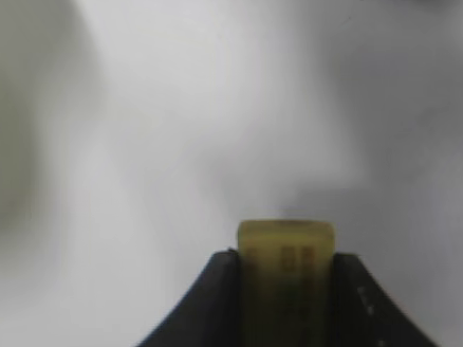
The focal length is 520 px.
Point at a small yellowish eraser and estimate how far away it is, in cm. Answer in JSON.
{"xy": [283, 294], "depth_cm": 11.0}
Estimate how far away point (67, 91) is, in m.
0.174
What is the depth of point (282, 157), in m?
0.175
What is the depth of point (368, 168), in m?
0.173
